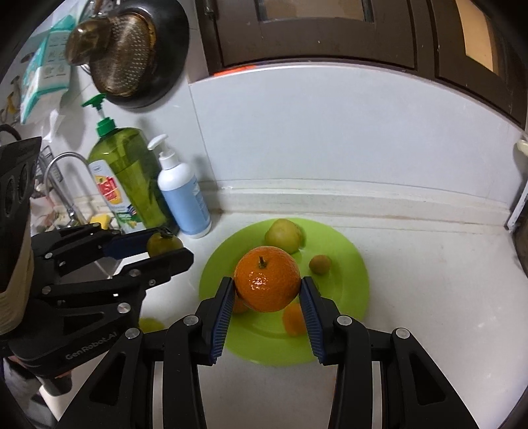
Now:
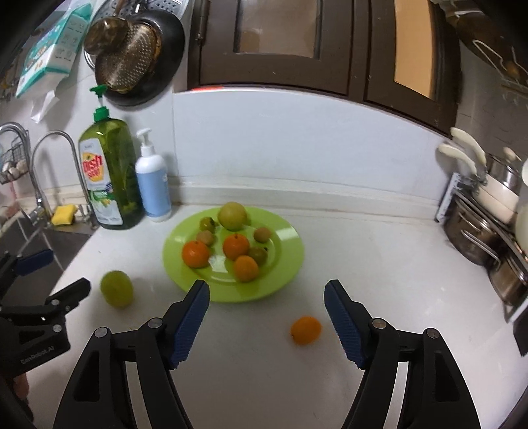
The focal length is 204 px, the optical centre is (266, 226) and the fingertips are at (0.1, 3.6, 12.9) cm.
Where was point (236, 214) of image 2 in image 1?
[287, 237]
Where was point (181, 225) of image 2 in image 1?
[221, 249]
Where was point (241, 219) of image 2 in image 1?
[294, 243]
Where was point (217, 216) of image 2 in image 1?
[265, 238]
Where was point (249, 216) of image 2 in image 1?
[304, 237]
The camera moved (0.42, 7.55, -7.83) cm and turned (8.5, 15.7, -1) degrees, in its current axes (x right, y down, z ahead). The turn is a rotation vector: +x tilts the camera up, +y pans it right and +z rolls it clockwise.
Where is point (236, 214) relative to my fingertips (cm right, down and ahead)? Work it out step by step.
In image 1: (287, 237)
Lens distortion: small
Corrected for the turn = (287, 237) rotated by (-8.5, -15.7, 1) degrees = (230, 268)
Shift in y = 268 − 214 = 54 px
Pixels from centre = 268 − 226 = 42 px
Depth = (focal length × move down − pixels from centre × move ahead) ÷ shift = (204 × 7.55 − 42 × (-7.83)) ÷ 54 = (1540.2 − (-328.86)) ÷ 54 = 1869.06 ÷ 54 = 34.6 cm
Right of the camera ≈ -5.3 cm
Down from the camera ≈ -2.1 cm
Offset = (right, down, depth) − fingertips = (-5.3, -2.1, 34.6) − (0.1, 3.6, 12.9) = (-5.4, -5.7, 21.7) cm
Would the fingertips close on that exact spot? no
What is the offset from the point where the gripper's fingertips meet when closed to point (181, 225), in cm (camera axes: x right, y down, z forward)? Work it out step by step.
In image 1: (221, 249)
Lens distortion: small
Corrected for the turn = (221, 249) rotated by (-8.5, -15.7, 1) degrees = (154, 283)
Shift in y = 283 − 225 = 58 px
Pixels from centre = 283 − 226 = 57 px
Depth = (focal length × move down − pixels from centre × move ahead) ÷ shift = (204 × 7.55 − 57 × (-7.83)) ÷ 58 = (1540.2 − (-446.31)) ÷ 58 = 1986.51 ÷ 58 = 34.3 cm
Right of the camera ≈ -15.3 cm
Down from the camera ≈ -0.2 cm
Offset = (right, down, depth) − fingertips = (-15.3, -0.2, 34.3) − (0.1, 3.6, 12.9) = (-15.4, -3.8, 21.4) cm
Would the fingertips close on that exact spot? no
